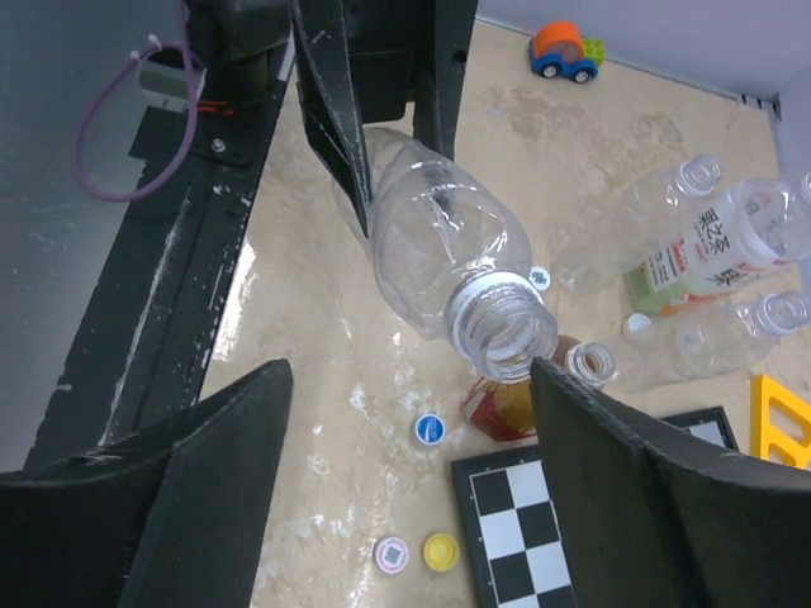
**Question:** Looking at this image, if the gripper moves 0.09 m forward, will the fingertips stop short of the yellow cap at (440, 551)?
A) No
B) Yes
**Answer:** A

**Question:** Along the horizontal axis, is the end effector left of the yellow cap at (440, 551)?
A) Yes
B) No
**Answer:** A

**Question:** Against the blue cap at (428, 430), is the yellow cap at (440, 551) down or up in the picture?
A) up
B) down
**Answer:** B

**Question:** Say the blue cap at (428, 430) slides left. Does it end up farther from the gripper?
A) No
B) Yes
**Answer:** A

